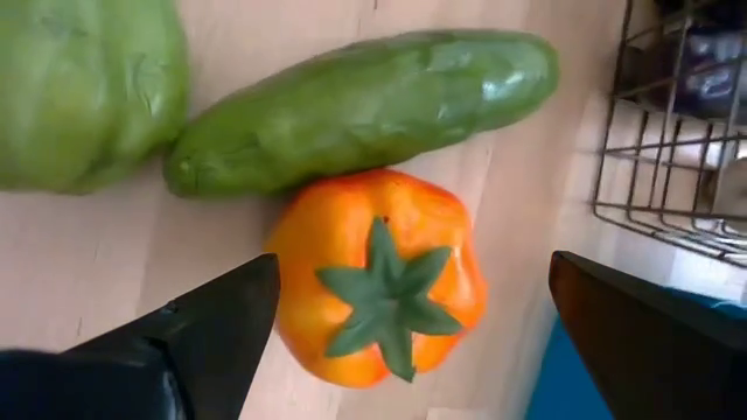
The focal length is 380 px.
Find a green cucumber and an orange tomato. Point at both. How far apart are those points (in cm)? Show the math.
Green cucumber: at (363, 111), depth: about 13.3 cm
Orange tomato: at (379, 280), depth: about 11.7 cm
Offset across the image: about 5.7 cm
Depth offset = 13.3 - 11.7 = 1.6 cm
Straight-line distance = sqrt(offset across the image^2 + depth offset^2) = sqrt(5.7^2 + 1.6^2) = 5.9 cm
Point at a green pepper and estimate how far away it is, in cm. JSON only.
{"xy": [82, 86], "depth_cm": 9.7}
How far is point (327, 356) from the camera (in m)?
0.115
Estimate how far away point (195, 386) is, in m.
0.069
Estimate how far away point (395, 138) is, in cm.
13.8
